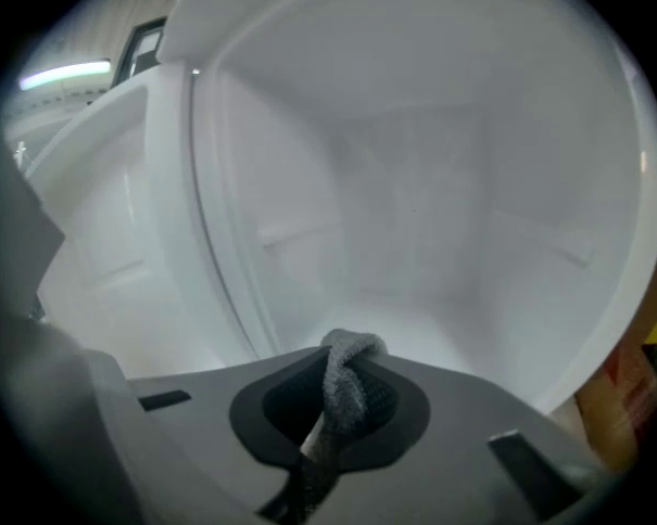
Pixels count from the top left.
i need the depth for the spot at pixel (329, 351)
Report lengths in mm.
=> 88 mm
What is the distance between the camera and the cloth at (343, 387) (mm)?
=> 74 mm
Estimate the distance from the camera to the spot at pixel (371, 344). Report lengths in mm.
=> 87 mm
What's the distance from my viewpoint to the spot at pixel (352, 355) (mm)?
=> 82 mm
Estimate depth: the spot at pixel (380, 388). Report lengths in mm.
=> 60 mm
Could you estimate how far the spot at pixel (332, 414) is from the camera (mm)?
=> 71 mm
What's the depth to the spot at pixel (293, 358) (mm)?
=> 79 mm
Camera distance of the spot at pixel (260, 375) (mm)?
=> 61 mm
